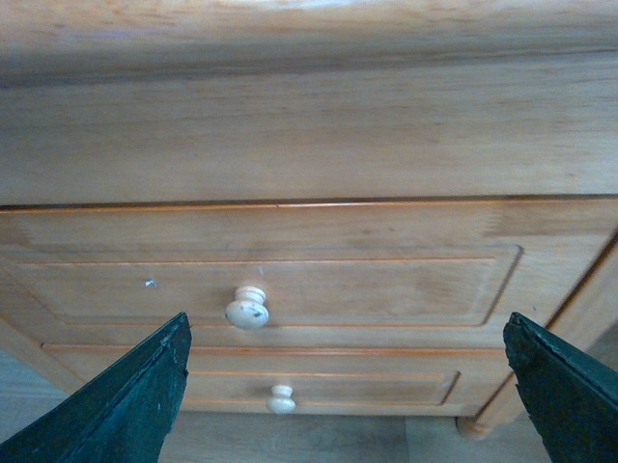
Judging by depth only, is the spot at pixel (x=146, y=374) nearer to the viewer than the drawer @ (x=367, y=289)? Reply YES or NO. YES
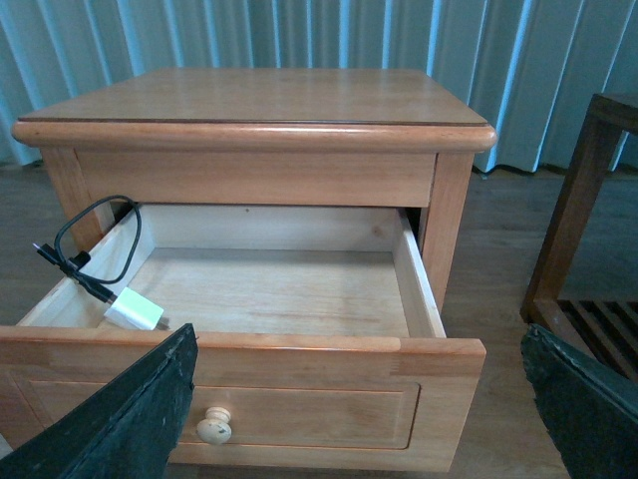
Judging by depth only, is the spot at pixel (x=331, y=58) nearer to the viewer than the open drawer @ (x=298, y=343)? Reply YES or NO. NO
